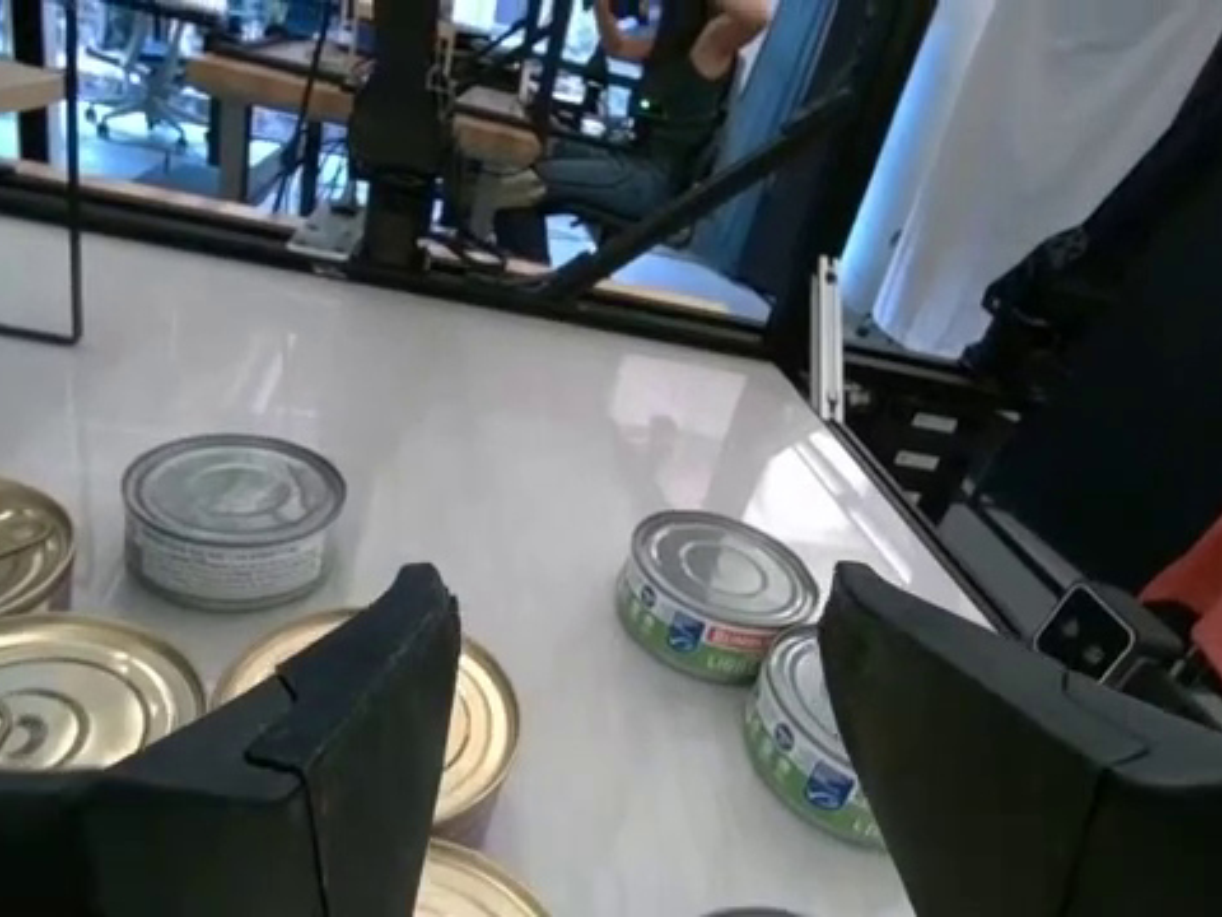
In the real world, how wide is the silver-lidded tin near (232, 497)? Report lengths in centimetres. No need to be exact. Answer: 7cm
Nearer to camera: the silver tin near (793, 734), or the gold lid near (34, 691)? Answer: The gold lid
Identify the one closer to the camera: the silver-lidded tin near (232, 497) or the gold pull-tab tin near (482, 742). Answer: The gold pull-tab tin
